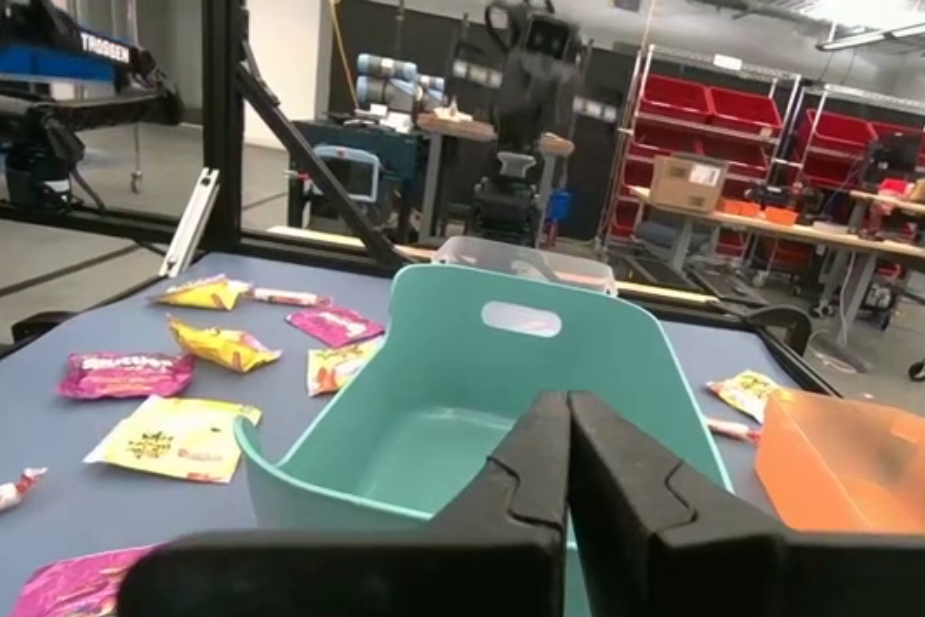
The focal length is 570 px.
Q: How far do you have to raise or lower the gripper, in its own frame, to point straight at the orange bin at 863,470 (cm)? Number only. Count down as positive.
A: 22.0
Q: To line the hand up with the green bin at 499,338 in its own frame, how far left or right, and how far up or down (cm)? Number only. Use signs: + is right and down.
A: [-2.4, 11.0]
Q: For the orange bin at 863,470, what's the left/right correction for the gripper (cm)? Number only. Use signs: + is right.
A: 26.9
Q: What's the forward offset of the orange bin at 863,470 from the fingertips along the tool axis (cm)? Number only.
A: 28.4
